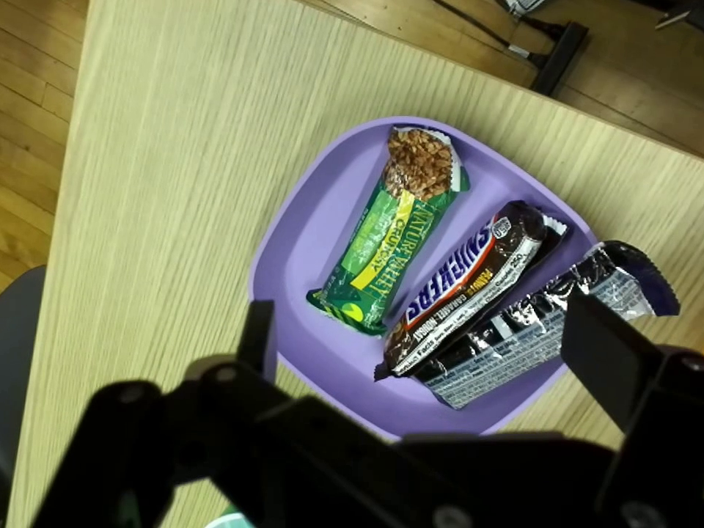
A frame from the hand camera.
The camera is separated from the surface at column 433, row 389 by 33.7 centimetres.
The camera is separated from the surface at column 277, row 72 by 31.6 centimetres.
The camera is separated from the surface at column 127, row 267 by 38.6 centimetres.
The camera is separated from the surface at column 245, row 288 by 37.0 centimetres.
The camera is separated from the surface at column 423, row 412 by 36.0 centimetres.
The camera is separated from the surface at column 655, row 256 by 30.7 centimetres.
